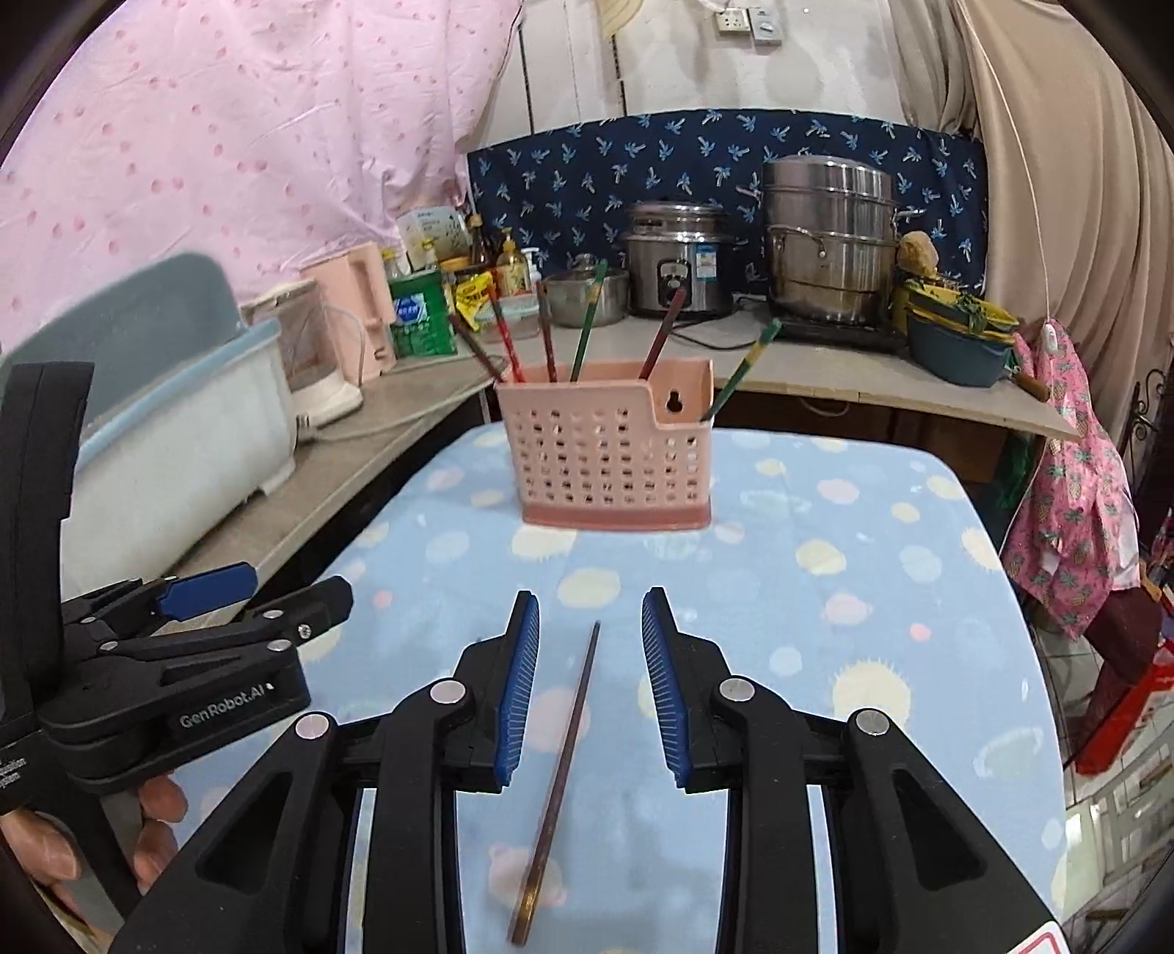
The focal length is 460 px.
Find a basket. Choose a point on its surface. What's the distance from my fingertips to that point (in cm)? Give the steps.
Where the fingertips would meet: pixel (593, 618), depth ~ 12.9 cm
Basket: pixel (609, 452), depth ~ 39.2 cm
Ahead = object depth - fingertip depth = 39.2 - 12.9 = 26.3 cm
Right of the fingertips ~ 1.6 cm
Down from the fingertips ~ -7.2 cm
Straight-line distance = sqrt(ahead**2 + right**2 + down**2) = sqrt(26.3**2 + 1.6**2 + (-7.2)**2) = 27.3 cm
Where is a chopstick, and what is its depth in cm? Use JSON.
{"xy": [552, 816], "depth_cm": 21.8}
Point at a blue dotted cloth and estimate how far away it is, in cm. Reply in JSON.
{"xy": [845, 577], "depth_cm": 34.1}
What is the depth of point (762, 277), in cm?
106.1
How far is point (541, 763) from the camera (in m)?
0.250
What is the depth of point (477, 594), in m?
0.382
